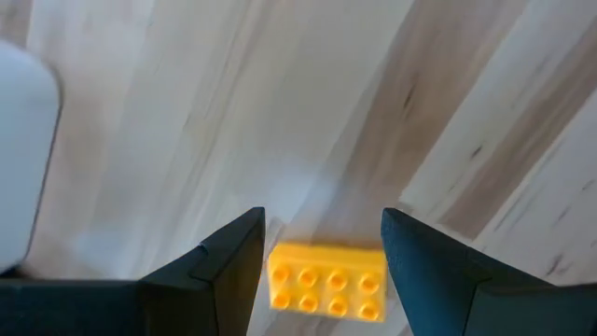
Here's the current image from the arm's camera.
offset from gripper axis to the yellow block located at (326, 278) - Right by 0.3 centimetres, down by 5.3 centimetres.
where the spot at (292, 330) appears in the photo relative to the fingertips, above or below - Below.
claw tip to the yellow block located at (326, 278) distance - 6.4 centimetres.
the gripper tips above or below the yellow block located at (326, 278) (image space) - Above.
